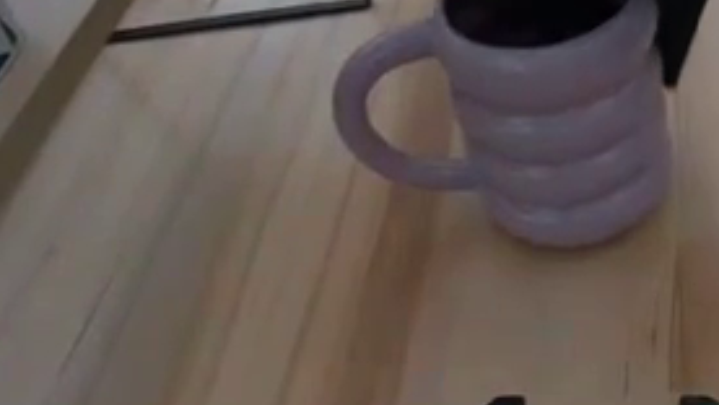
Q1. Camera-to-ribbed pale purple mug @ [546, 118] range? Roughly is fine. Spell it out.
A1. Twelve inches

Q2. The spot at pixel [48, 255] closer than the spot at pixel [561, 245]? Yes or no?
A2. No

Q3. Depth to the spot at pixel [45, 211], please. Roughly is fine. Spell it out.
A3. Twenty inches

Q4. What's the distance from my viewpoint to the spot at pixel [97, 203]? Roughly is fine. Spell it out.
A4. Nineteen inches

